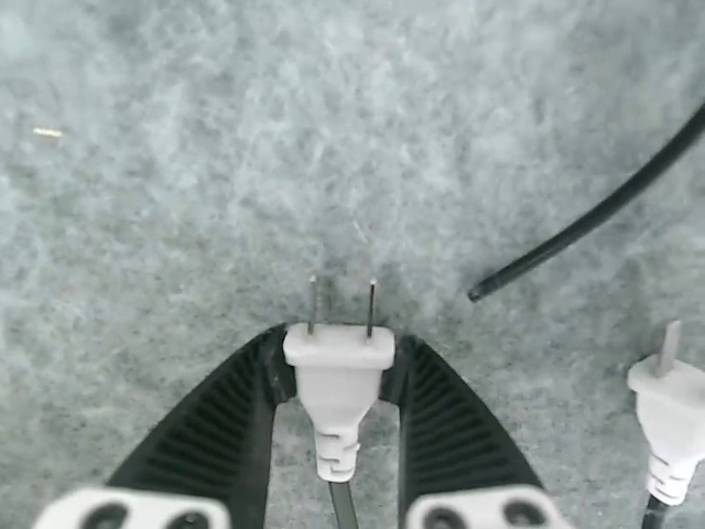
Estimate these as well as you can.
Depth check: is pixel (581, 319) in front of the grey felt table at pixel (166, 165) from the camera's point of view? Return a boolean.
False
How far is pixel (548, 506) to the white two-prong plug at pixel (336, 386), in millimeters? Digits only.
50
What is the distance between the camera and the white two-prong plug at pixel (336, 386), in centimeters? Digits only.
11.0
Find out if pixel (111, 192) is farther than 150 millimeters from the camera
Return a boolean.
False
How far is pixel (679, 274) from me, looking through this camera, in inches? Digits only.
4.6
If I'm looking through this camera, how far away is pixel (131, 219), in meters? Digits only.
0.104
